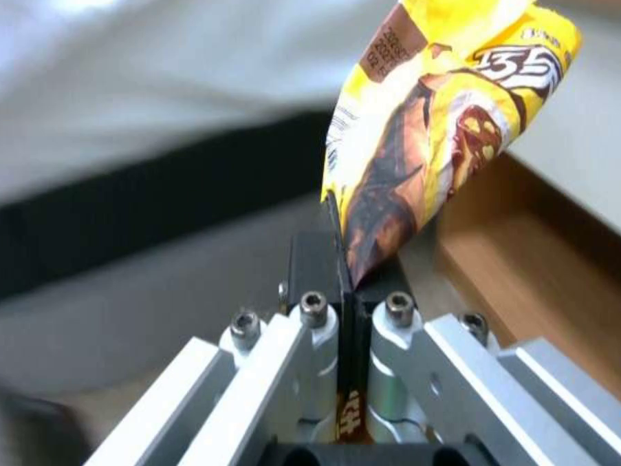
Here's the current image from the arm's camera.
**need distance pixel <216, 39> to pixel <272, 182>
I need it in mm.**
175 millimeters

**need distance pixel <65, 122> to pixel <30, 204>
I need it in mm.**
123 millimeters

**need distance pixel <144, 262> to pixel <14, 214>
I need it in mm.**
162 millimeters

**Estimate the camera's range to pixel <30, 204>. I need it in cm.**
43.5 centimeters

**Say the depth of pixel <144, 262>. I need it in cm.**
51.1 centimeters

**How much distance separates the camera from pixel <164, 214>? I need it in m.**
0.486 meters

